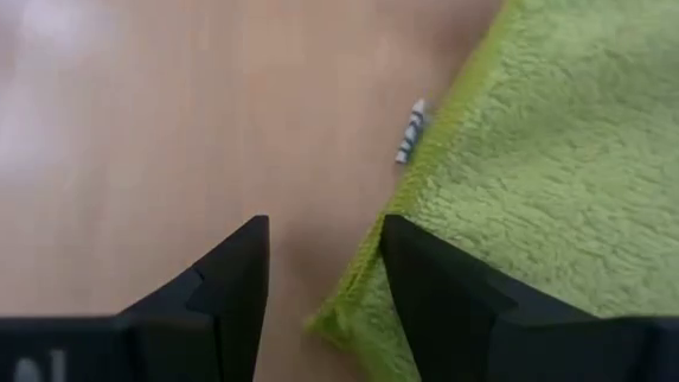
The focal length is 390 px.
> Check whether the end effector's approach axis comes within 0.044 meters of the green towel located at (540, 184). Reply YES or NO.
NO.
